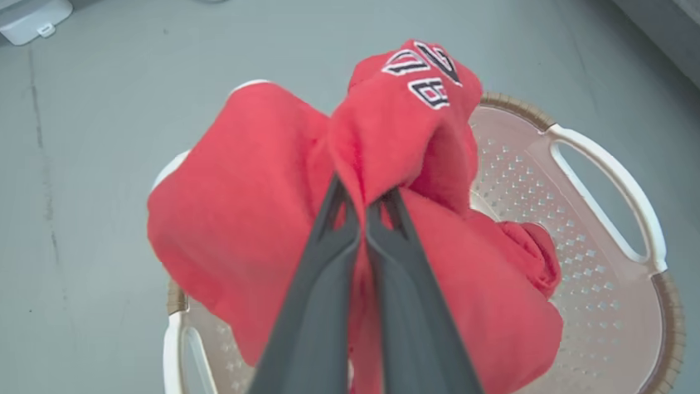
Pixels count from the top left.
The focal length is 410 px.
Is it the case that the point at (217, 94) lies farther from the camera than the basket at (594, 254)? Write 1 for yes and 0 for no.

1

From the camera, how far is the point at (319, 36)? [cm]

50.3 cm

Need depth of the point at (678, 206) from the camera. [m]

0.400 m

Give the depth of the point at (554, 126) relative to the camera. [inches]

10.7 in

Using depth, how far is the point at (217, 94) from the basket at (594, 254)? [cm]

42.6 cm

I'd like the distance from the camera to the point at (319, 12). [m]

0.515 m

